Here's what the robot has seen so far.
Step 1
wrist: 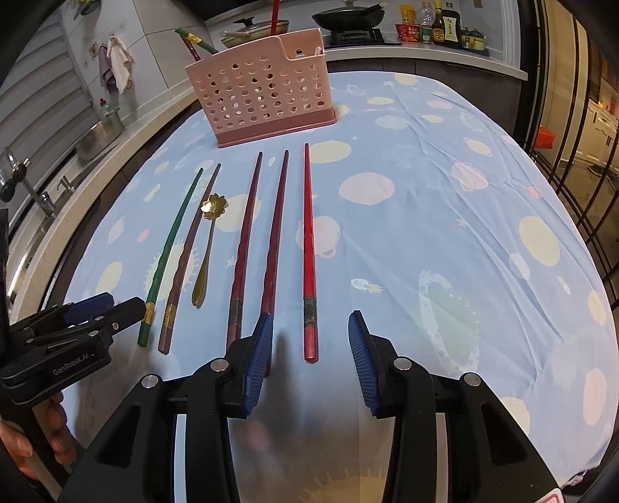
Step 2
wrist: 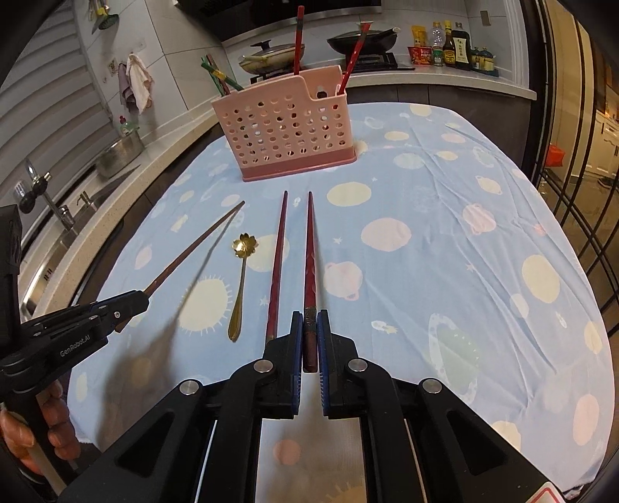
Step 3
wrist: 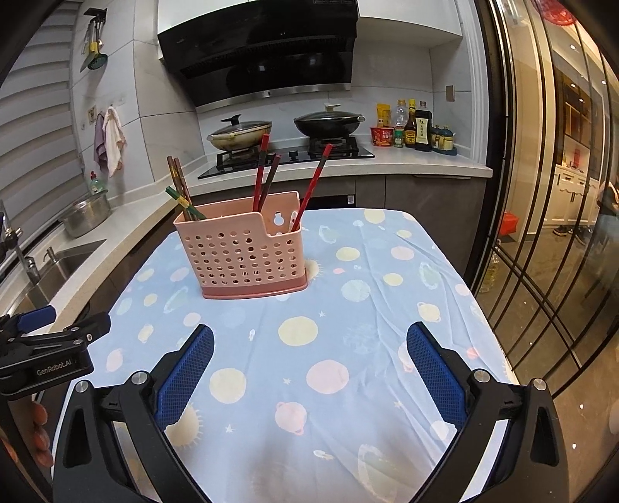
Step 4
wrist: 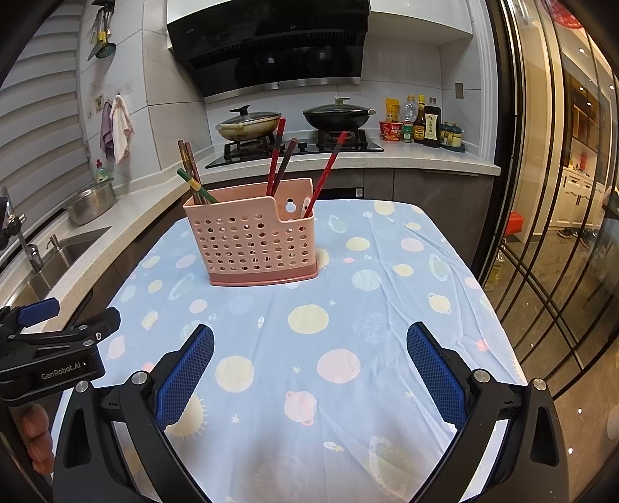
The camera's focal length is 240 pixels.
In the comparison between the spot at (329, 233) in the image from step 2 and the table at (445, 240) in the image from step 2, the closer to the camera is the table at (445, 240) in the image from step 2.
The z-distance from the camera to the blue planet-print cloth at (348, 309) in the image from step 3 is three hundred forty-one millimetres.
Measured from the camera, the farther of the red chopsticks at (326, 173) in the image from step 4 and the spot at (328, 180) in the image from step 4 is the spot at (328, 180) in the image from step 4.
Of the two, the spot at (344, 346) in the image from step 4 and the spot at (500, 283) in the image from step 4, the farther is the spot at (500, 283) in the image from step 4.
